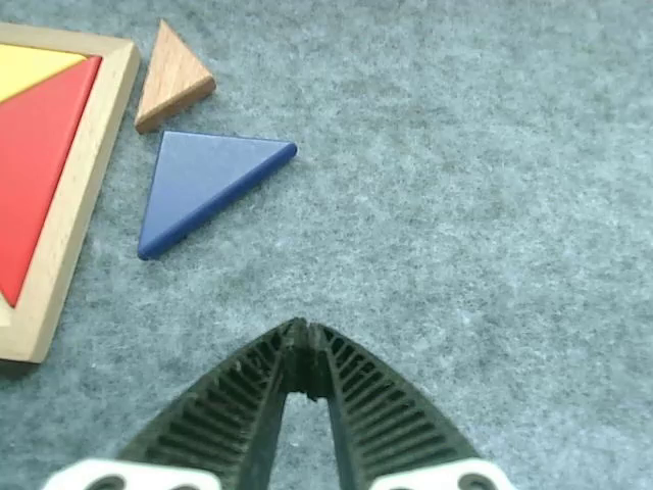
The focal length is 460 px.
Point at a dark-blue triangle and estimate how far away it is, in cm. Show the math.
Position in the image: (205, 170)
Edge pixels: (166, 130), (223, 209)
Size in the image = sqrt((223 - 166)**2 + (209 - 130)**2) = 97 px
Real size ~ 3.5 cm
Distance = focal length * real size / size in the image = 460 * 3.5 / 97 = 16.6 cm
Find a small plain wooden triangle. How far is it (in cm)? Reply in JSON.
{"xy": [178, 81], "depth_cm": 17.0}
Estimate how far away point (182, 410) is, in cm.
8.8
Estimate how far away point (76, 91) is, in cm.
16.5
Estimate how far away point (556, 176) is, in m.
0.174
